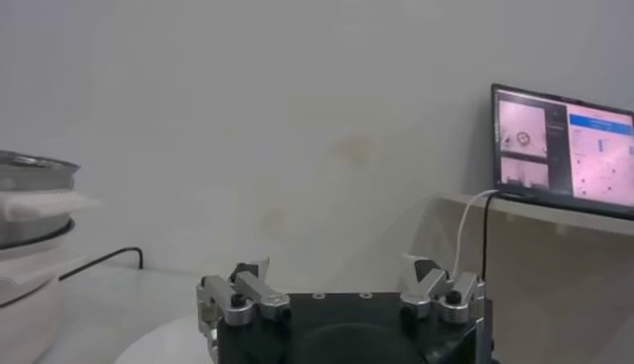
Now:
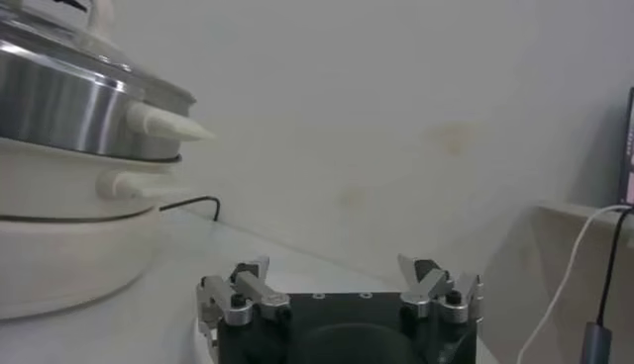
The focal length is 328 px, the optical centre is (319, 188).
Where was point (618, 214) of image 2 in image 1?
[485, 198]
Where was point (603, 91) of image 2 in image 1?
[471, 91]
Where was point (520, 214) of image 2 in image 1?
[425, 207]
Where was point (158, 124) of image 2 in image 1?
[21, 210]
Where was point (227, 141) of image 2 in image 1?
[139, 188]
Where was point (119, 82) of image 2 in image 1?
out of view
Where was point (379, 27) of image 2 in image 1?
[269, 58]
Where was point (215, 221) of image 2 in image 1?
[140, 269]
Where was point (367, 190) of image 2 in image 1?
[285, 211]
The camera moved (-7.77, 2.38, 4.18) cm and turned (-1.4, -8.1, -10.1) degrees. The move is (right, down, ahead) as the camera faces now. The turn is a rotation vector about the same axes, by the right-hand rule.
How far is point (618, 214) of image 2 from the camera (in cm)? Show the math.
In image 1: (485, 198)
Lens distortion: small
Without the rotation = (485, 198) rotated by (1.4, 8.1, 10.1) degrees = (543, 226)
Parallax in x = 543 - 618 = -75 px
Pixels from centre = 543 - 319 = 224 px
Depth = (focal length × move right - pixels from centre × move ahead) / parallax = (328 × (-7.77) - 224 × 4.18) / (-75) = (-2548.56 - 936.32) / (-75) = -3484.88 / (-75) = 46.5 cm
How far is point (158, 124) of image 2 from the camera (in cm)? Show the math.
In image 1: (21, 210)
Lens distortion: small
Without the rotation = (21, 210) rotated by (1.4, 8.1, 10.1) degrees = (97, 157)
Parallax in x = 97 - 158 = -61 px
Pixels from centre = 97 - 319 = -222 px
Depth = (focal length × move right - pixels from centre × move ahead) / parallax = (328 × (-7.77) - (-222) × 4.18) / (-61) = (-2548.56 - (-927.96)) / (-61) = -1620.6 / (-61) = 26.6 cm
